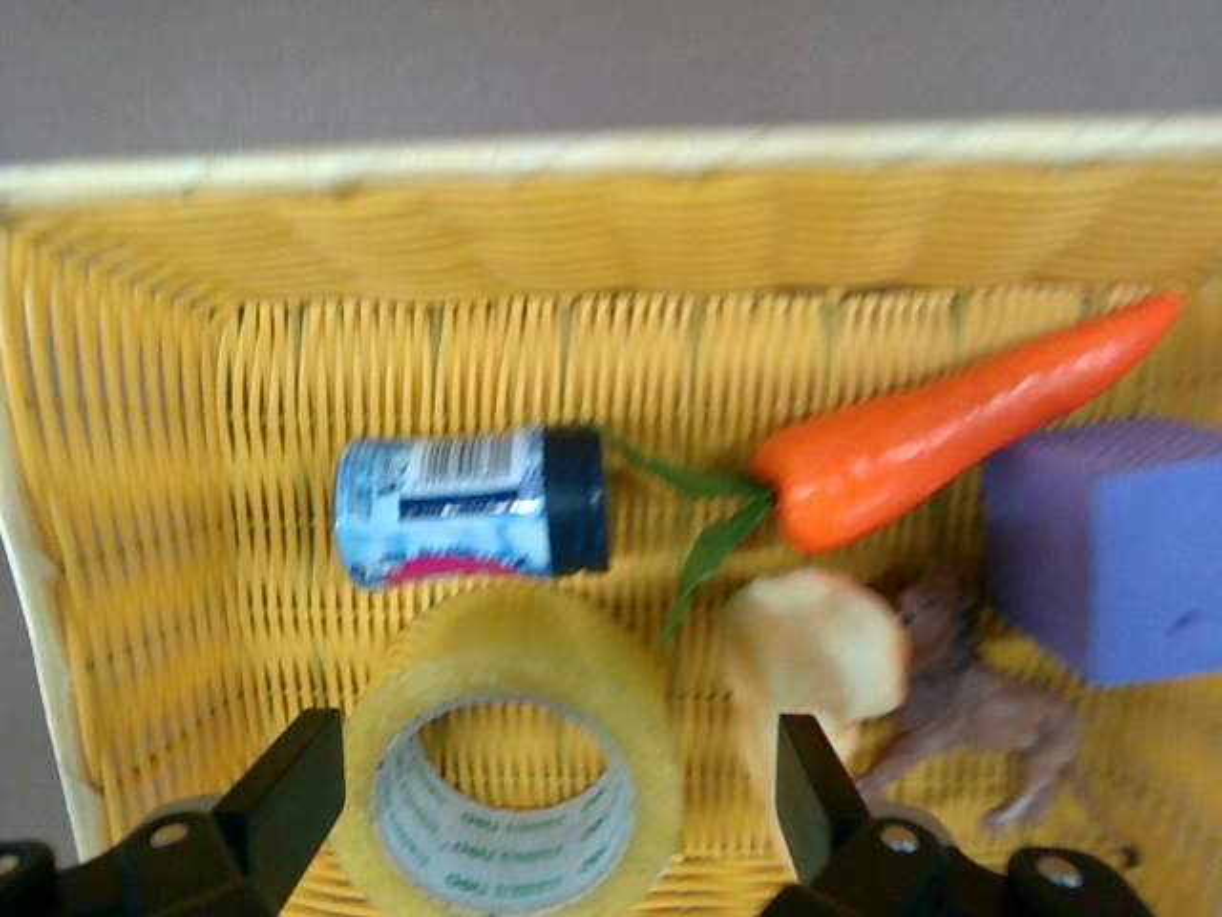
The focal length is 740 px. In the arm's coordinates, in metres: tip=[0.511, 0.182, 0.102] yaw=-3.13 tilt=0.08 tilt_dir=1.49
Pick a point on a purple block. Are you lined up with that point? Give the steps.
Purple block: pixel (1100, 514)
Going straight down, the gripper lands at: (584, 571)
Error right in the picture ≈ 0.143 m
Error up in the picture ≈ 0.036 m
Picture right, in the arm's axes = (cos(yaw), sin(yaw)) = (cos(-3.13), sin(-3.13)) = (-1.000, -0.012)
Picture up, in the arm's axes = (-sin(yaw), cos(yaw)) = (0.012, -1.000)
Move = error right × picture right + error up × picture up = 0.143 × (-1.000, -0.012) + 0.036 × (0.012, -1.000) = (-0.143, -0.038) m
Goal = tip + move = (0.511, 0.182) + (-0.143, -0.038) = (0.368, 0.144) m
Length of the move = √((-0.143)² + (-0.038)²) = 0.148 m
Lined up (within 0.02 m)? 0.148 ≥ 0.02, so no
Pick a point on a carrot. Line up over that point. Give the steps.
Carrot: pixel (842, 472)
Going straight down, the gripper lands at: (584, 571)
Error right in the picture ≈ 0.080 m
Error up in the picture ≈ 0.044 m
Picture right, in the arm's axes = (cos(yaw), sin(yaw)) = (cos(-3.13), sin(-3.13)) = (-1.000, -0.012)
Picture up, in the arm's axes = (-sin(yaw), cos(yaw)) = (0.012, -1.000)
Move = error right × picture right + error up × picture up = 0.080 × (-1.000, -0.012) + 0.044 × (0.012, -1.000) = (-0.079, -0.045) m
Goal = tip + move = (0.511, 0.182) + (-0.079, -0.045) = (0.432, 0.137) m
Length of the move = √((-0.079)² + (-0.045)²) = 0.091 m
Lined up before the move (within 0.02 m)? 0.091 ≥ 0.02, so no
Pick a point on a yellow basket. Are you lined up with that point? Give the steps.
Yellow basket: pixel (214, 319)
Going straight down, the gripper lands at: (584, 571)
Error right in the picture ≈ -0.119 m
Error up in the picture ≈ 0.090 m
Picture right, in the arm's axes = (cos(yaw), sin(yaw)) = (cos(-3.13), sin(-3.13)) = (-1.000, -0.012)
Picture up, in the arm's axes = (-sin(yaw), cos(yaw)) = (0.012, -1.000)
Move = error right × picture right + error up × picture up = -0.119 × (-1.000, -0.012) + 0.090 × (0.012, -1.000) = (0.120, -0.089) m
Goal = tip + move = (0.511, 0.182) + (0.120, -0.089) = (0.631, 0.093) m
Length of the move = √(0.120² + (-0.089)²) = 0.149 m
Lined up (within 0.02 m)? 0.149 ≥ 0.02, so no
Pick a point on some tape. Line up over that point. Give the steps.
Tape: pixel (422, 849)
Going straight down, the gripper lands at: (584, 571)
Error right in the picture ≈ -0.055 m
Error up in the picture ≈ -0.086 m
Picture right, in the arm's axes = (cos(yaw), sin(yaw)) = (cos(-3.13), sin(-3.13)) = (-1.000, -0.012)
Picture up, in the arm's axes = (-sin(yaw), cos(yaw)) = (0.012, -1.000)
Move = error right × picture right + error up × picture up = -0.055 × (-1.000, -0.012) + (-0.086) × (0.012, -1.000) = (0.054, 0.087) m
Goal = tip + move = (0.511, 0.182) + (0.054, 0.087) = (0.565, 0.269) m
Length of the move = √(0.054² + 0.087²) = 0.102 m
Lined up before the move (within 0.02 m)? 0.102 ≥ 0.02, so no
